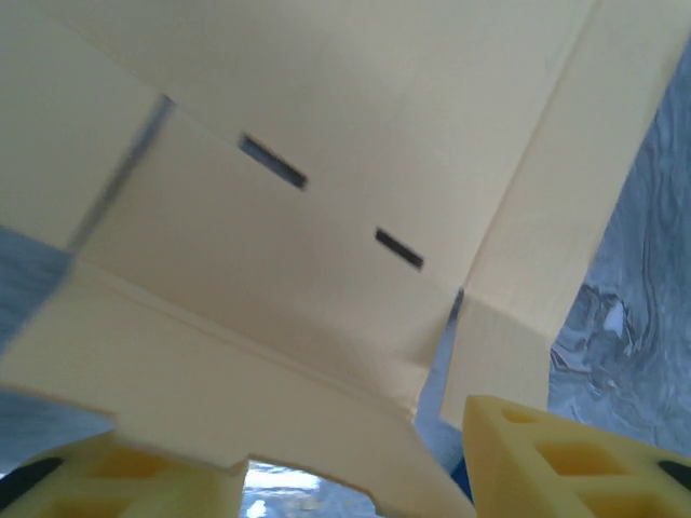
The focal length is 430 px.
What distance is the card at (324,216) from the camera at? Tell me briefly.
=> Estimated at 120 mm.
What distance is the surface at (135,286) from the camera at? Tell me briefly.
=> Estimated at 97 mm.
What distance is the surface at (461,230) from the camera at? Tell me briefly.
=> Estimated at 145 mm.
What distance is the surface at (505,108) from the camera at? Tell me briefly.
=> Estimated at 150 mm.
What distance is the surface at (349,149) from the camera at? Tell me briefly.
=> Estimated at 123 mm.
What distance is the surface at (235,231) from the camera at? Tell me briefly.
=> Estimated at 108 mm.
